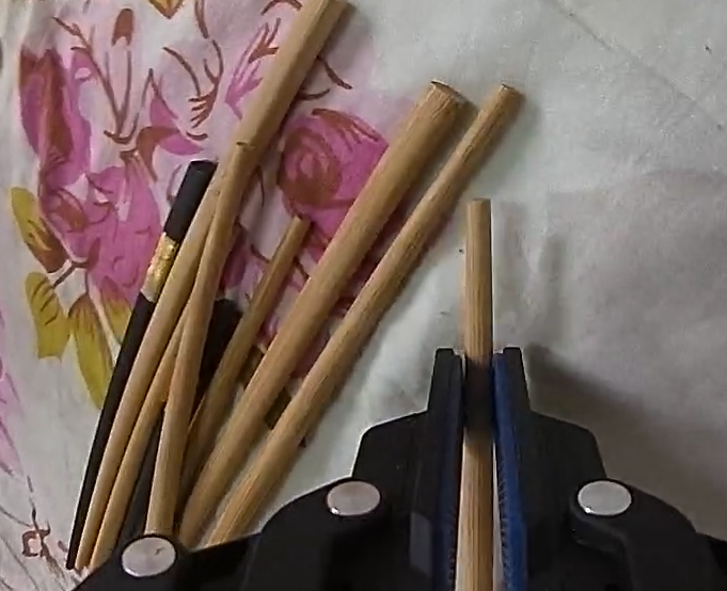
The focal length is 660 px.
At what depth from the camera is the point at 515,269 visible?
0.12 meters

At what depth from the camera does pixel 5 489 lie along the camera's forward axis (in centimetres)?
26.5

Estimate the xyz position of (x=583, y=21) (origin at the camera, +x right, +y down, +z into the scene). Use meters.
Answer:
(0.038, -0.049, 0.105)

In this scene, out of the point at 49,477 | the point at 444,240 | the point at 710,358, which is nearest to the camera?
the point at 710,358

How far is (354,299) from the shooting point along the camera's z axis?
0.14 meters

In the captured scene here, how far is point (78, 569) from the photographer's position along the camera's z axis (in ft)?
0.80

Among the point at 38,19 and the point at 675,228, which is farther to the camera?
the point at 38,19

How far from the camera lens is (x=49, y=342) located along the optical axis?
21.3cm

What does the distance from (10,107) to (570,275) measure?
19.4cm

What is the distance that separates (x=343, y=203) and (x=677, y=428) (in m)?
0.08

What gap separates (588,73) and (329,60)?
5.6 cm

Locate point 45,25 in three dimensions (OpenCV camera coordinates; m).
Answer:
(-0.105, -0.080, 0.180)

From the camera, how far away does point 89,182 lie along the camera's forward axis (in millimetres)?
184

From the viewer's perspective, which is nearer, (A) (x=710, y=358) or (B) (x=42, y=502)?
(A) (x=710, y=358)

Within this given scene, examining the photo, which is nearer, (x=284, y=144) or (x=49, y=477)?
(x=284, y=144)

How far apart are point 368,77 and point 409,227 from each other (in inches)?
1.27

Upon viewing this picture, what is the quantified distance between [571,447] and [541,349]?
3.6 centimetres

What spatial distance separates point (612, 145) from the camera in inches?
4.25

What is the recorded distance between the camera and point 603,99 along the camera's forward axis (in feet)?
0.35

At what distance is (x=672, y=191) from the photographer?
0.342 feet

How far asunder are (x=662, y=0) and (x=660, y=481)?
0.303 feet

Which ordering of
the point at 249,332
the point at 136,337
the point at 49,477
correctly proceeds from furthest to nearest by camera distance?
the point at 49,477 → the point at 136,337 → the point at 249,332

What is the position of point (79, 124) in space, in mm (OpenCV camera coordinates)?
(-88, -48, 182)
